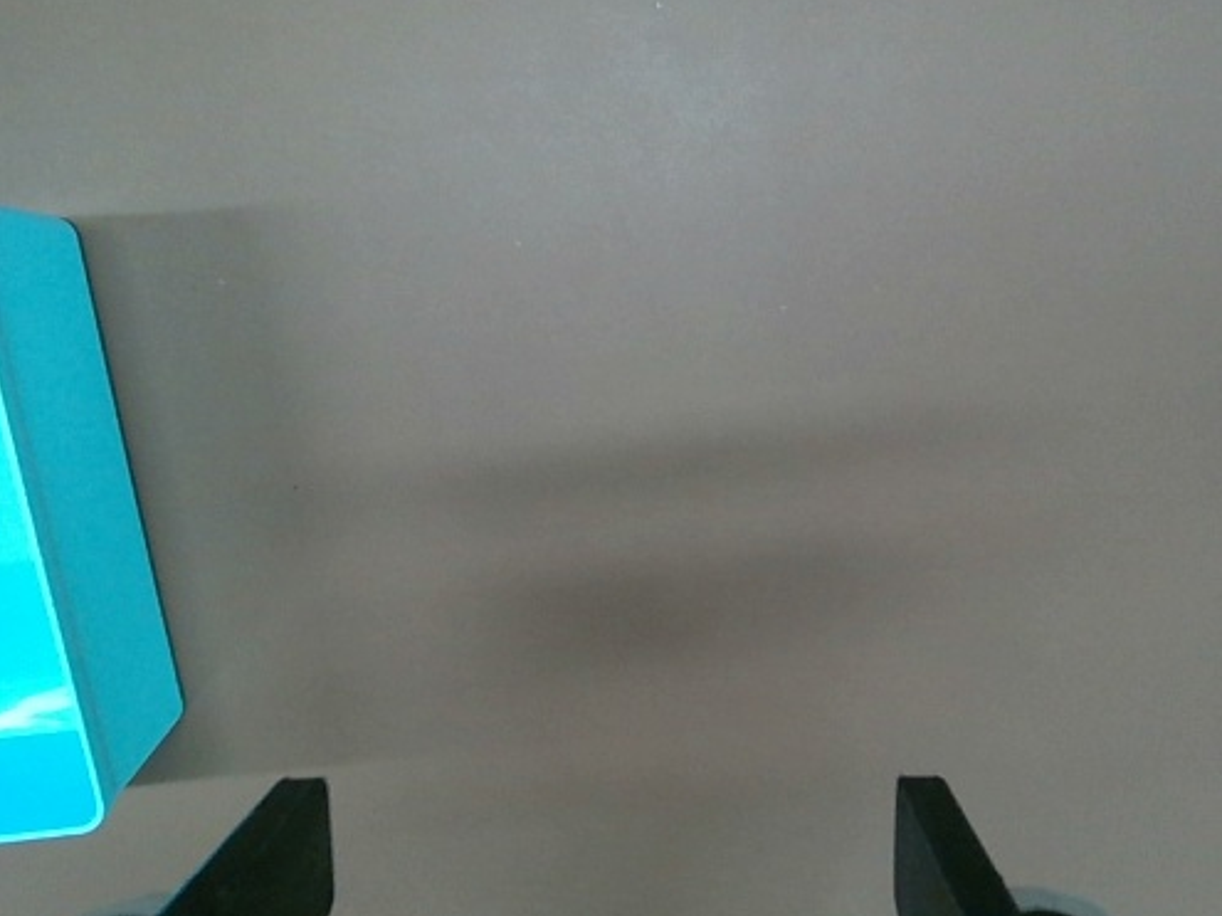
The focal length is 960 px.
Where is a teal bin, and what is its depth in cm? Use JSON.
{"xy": [30, 692], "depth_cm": 57.8}
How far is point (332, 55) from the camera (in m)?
0.506
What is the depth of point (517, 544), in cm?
56.0
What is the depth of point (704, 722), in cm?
58.2
